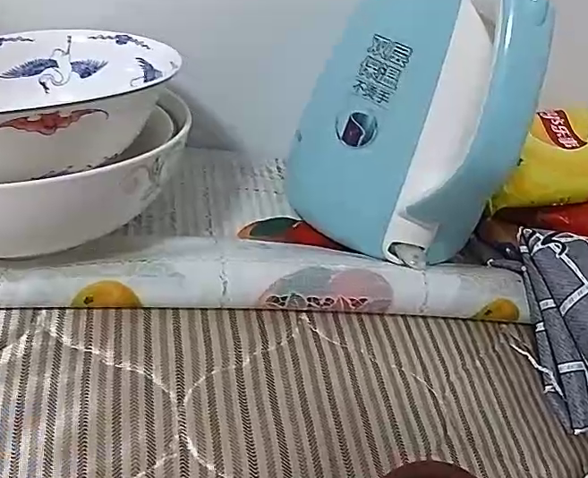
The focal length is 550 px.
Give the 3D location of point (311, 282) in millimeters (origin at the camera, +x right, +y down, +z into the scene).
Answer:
(10, 24, 309)

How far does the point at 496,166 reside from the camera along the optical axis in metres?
0.27

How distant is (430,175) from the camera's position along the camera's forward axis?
31.7 centimetres

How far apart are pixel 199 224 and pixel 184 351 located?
0.11 meters

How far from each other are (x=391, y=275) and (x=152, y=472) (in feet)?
0.59

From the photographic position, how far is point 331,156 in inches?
13.89

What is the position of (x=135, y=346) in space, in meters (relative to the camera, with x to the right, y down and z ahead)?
(-0.082, 0.053, 0.273)

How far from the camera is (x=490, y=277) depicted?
355 millimetres

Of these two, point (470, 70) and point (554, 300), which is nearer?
point (470, 70)

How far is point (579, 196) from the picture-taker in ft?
1.38

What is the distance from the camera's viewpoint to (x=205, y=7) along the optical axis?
0.39m

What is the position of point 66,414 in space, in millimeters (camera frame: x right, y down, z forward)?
(-107, 76, 231)

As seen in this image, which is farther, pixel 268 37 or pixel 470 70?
pixel 268 37

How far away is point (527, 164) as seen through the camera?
41.9 centimetres

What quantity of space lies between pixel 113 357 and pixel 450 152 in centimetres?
21.3

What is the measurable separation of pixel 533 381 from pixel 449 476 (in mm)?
256

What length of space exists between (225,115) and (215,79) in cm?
3.4

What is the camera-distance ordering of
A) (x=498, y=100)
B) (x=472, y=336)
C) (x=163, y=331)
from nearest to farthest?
1. (x=498, y=100)
2. (x=163, y=331)
3. (x=472, y=336)

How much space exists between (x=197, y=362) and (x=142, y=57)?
8.30 inches

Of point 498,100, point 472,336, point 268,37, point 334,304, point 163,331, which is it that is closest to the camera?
point 498,100

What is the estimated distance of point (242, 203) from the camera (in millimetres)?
400

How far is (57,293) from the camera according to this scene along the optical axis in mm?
271

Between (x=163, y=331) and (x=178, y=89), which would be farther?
(x=178, y=89)
